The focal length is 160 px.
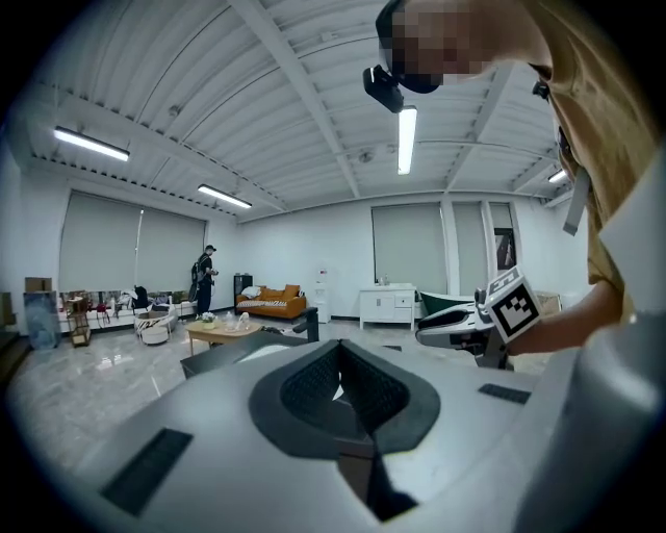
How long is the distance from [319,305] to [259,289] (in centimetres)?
178.2

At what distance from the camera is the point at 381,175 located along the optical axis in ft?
8.665

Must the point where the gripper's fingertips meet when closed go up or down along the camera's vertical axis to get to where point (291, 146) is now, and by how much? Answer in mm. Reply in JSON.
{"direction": "up", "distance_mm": 1721}

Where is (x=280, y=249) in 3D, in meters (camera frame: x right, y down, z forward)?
(-1.461, -0.409, 3.921)

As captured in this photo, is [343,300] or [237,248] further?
[237,248]

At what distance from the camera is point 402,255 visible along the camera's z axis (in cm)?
322.1

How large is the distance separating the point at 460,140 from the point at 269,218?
4.466m

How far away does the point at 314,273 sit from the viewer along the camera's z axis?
3.645 metres

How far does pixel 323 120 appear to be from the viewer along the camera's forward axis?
4.266 feet

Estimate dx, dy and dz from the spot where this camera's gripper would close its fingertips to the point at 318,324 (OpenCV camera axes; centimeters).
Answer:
(-38.2, 118.9, 304.4)

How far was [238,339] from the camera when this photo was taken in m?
0.718

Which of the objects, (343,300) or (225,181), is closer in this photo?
(225,181)

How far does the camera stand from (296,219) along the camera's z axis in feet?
12.570

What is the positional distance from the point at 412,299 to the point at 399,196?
2.210 meters

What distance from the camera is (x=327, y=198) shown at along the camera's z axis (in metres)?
3.380

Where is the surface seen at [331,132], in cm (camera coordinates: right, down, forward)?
(-6.3, -153.5, 150.0)

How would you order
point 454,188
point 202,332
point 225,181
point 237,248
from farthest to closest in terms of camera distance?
point 237,248 → point 454,188 → point 225,181 → point 202,332

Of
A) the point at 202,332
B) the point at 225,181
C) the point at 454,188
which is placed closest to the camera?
the point at 202,332

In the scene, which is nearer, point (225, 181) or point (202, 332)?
point (202, 332)

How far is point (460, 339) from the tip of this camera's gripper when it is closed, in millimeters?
202

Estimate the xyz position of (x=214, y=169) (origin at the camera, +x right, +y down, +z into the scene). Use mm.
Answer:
(-1934, -1525, 1888)

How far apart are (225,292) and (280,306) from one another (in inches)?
81.31

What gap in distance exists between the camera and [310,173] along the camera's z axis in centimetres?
254.2

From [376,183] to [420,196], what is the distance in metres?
1.050

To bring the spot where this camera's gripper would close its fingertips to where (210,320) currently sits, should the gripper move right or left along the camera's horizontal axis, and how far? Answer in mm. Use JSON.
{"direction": "left", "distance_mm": 1470}

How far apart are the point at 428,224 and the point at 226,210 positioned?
5.176 m

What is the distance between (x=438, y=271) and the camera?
3008mm
